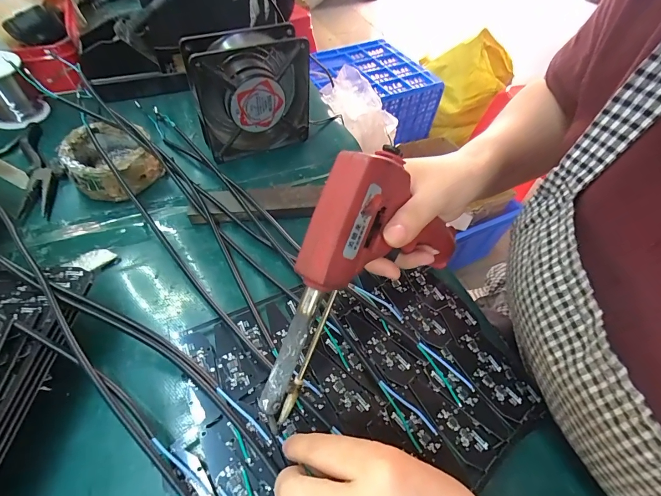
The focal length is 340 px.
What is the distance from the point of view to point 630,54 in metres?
0.220

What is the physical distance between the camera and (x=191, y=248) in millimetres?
321

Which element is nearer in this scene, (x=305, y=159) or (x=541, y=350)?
(x=541, y=350)

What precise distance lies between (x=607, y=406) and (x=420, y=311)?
14.0 centimetres

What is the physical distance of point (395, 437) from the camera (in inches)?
9.18

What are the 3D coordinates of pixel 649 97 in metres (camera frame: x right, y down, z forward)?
(0.165, -0.078, 0.182)

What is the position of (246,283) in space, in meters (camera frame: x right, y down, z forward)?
(-0.075, 0.032, 0.305)

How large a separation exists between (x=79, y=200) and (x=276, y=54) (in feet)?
0.819

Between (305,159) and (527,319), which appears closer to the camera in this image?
(527,319)

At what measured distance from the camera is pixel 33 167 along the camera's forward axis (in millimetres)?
349

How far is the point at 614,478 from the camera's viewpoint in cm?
17.0

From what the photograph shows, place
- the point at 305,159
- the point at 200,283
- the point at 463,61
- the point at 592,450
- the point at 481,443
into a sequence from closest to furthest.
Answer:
the point at 592,450
the point at 481,443
the point at 200,283
the point at 305,159
the point at 463,61

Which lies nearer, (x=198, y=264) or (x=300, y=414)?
(x=300, y=414)

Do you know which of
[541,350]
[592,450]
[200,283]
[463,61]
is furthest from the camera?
[463,61]

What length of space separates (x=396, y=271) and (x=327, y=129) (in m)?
0.282

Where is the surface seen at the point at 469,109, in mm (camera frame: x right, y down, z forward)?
(563, -566, 1414)

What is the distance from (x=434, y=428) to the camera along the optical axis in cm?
23.7

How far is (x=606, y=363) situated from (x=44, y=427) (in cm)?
33.5

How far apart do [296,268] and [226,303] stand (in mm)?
111

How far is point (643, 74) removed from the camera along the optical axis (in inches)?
7.17

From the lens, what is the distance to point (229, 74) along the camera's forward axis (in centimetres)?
34.3

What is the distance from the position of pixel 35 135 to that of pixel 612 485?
577mm

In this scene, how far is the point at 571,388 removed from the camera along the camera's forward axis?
0.591 feet
